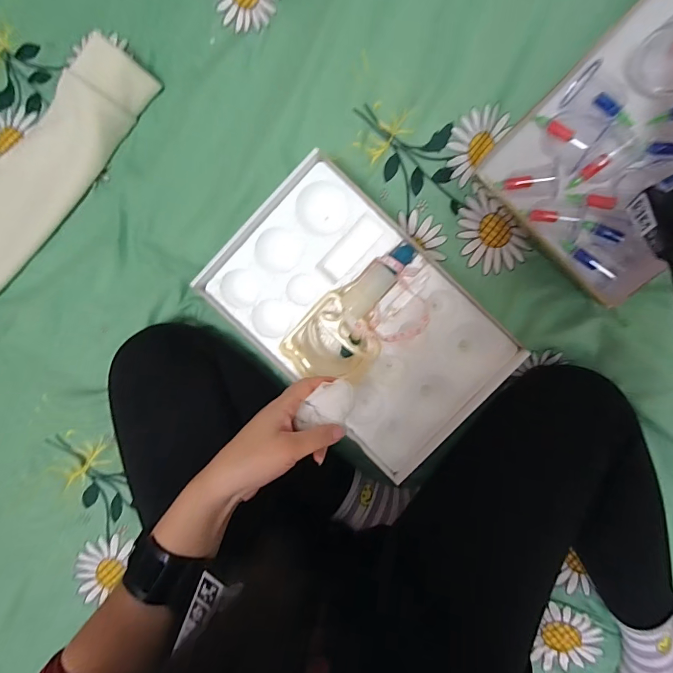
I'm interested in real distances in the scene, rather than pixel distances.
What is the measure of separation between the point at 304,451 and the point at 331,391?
6.4cm

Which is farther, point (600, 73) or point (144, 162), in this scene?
point (144, 162)

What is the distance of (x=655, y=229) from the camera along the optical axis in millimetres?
315

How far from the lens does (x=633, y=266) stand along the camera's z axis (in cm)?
42.7

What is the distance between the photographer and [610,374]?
1.564 ft

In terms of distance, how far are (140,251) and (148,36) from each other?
11.36 inches

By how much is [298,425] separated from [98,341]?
0.331 m

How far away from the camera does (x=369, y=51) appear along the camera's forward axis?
0.471 metres

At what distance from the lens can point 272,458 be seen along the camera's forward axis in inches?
13.26

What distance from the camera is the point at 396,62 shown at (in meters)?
0.469

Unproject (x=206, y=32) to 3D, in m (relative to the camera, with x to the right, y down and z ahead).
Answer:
(-0.168, -0.402, 0.495)

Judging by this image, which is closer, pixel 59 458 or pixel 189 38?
pixel 189 38

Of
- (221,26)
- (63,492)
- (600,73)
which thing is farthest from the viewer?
(63,492)

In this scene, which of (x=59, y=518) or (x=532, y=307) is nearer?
(x=532, y=307)

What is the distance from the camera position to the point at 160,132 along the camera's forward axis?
518mm

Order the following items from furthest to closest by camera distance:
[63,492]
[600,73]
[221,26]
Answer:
[63,492], [221,26], [600,73]

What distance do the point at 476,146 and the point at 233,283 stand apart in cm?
35.4

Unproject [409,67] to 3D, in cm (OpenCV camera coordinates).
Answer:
(9.6, -34.6, 46.8)

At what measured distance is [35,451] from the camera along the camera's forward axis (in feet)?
1.811

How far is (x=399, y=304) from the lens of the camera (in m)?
0.486

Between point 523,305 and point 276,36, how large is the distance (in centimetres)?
47.6

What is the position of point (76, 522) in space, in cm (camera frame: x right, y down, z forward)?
(-34.6, 24.6, 56.0)

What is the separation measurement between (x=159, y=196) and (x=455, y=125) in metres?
0.400
